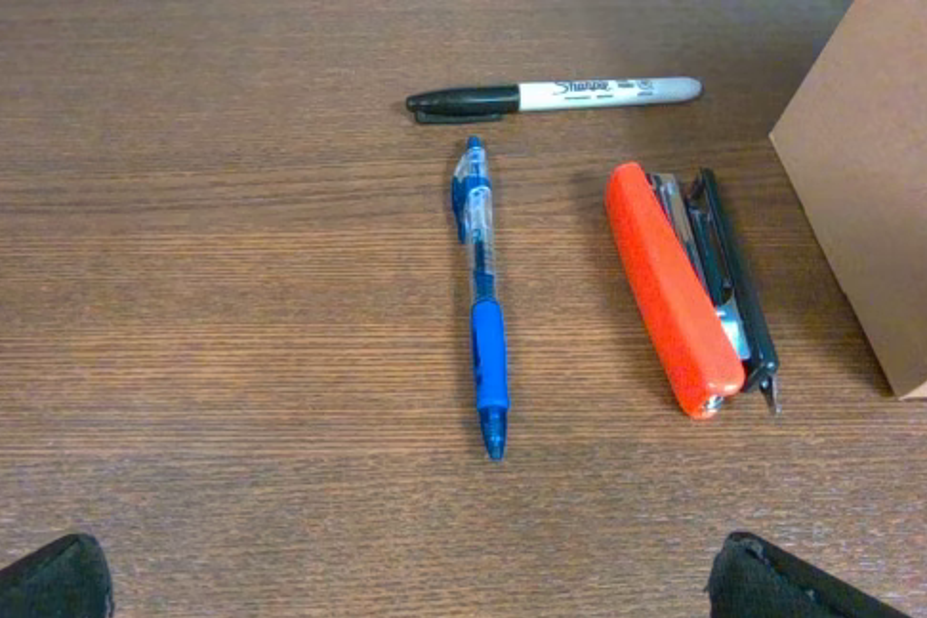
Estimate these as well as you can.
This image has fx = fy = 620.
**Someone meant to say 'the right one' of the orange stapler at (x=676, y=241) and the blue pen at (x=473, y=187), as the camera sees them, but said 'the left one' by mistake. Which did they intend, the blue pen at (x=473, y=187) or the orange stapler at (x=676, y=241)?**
the orange stapler

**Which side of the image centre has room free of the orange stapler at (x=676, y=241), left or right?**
left

